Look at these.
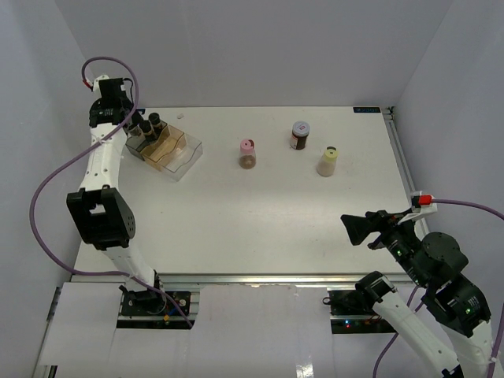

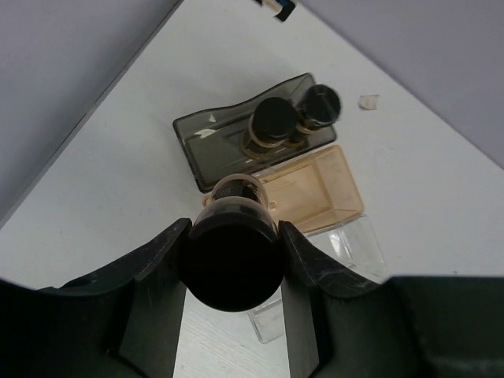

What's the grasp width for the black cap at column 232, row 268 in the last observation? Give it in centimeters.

3.8 centimeters

